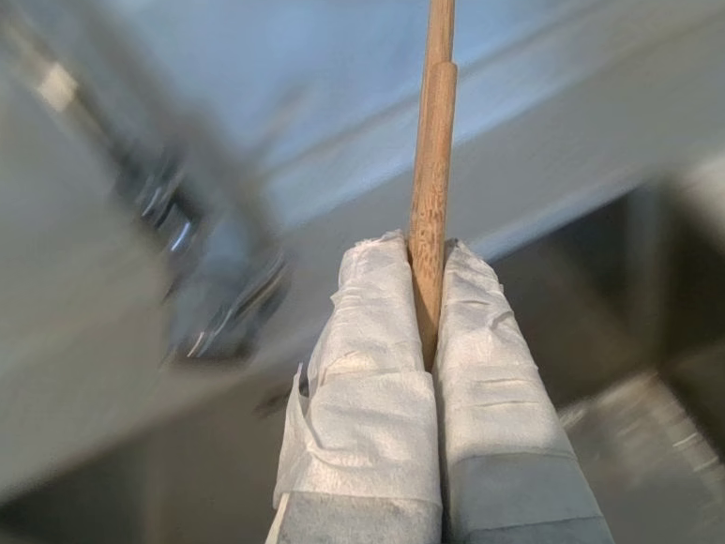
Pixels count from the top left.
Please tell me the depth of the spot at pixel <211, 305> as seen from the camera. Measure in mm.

About 349 millimetres

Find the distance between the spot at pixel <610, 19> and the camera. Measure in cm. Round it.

About 39 centimetres

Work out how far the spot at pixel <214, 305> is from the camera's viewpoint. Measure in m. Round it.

About 0.35 metres

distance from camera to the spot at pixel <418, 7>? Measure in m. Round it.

About 0.36 metres

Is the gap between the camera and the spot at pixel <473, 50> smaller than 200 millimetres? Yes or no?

No

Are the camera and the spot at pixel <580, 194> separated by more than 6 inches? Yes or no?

Yes

